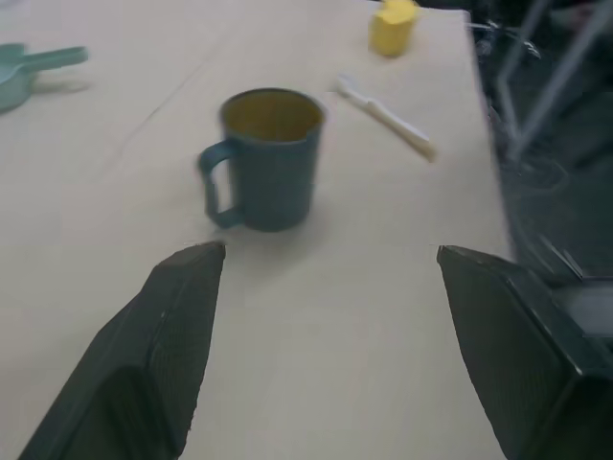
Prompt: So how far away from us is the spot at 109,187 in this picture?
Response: 36 cm

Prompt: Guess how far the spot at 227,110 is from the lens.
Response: 28 cm

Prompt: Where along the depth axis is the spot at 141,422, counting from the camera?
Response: 6 cm

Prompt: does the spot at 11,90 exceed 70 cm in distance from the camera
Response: no

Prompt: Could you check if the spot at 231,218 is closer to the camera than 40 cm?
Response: yes

